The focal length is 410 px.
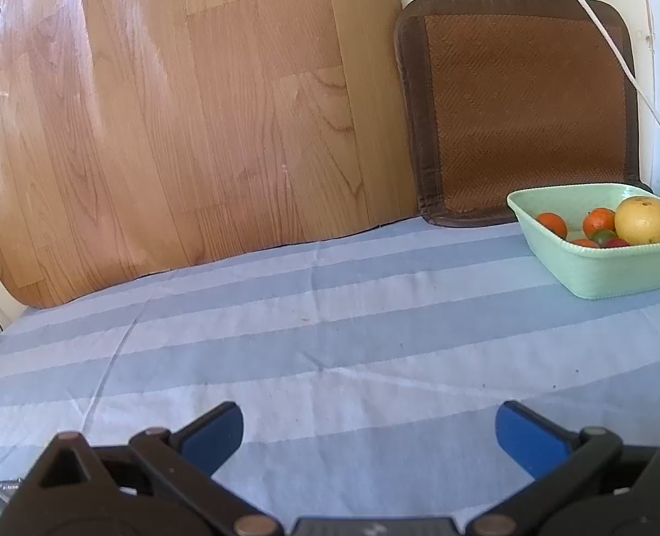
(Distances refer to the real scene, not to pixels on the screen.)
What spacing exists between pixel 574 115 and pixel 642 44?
21.3 cm

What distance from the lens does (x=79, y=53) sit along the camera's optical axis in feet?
1.427

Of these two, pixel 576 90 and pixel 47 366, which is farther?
pixel 576 90

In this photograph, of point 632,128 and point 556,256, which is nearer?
point 556,256

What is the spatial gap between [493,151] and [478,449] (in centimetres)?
43.8

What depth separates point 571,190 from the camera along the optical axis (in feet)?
1.276

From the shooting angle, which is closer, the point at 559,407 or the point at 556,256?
the point at 559,407

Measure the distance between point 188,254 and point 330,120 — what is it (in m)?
0.275

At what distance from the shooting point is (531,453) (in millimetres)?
98

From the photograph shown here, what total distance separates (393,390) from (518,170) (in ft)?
1.372

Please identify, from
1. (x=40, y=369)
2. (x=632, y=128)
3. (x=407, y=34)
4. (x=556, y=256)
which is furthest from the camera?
(x=632, y=128)

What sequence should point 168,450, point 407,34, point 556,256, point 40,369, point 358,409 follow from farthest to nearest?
point 407,34 → point 40,369 → point 556,256 → point 358,409 → point 168,450

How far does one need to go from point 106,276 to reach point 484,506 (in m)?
0.609

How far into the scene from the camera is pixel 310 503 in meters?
0.186

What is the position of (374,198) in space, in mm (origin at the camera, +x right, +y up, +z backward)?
(58, 93, -532)

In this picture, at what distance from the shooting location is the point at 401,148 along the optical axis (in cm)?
51.8

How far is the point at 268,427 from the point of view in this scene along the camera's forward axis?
24.3cm

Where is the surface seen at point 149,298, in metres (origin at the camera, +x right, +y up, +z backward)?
(-0.236, -0.034, -0.487)

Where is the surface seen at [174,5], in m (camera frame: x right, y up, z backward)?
(-0.211, 0.347, -0.419)

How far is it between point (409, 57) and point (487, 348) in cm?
37.3

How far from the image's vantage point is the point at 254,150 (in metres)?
0.503

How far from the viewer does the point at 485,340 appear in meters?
0.275

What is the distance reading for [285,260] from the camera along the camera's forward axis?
1.641ft
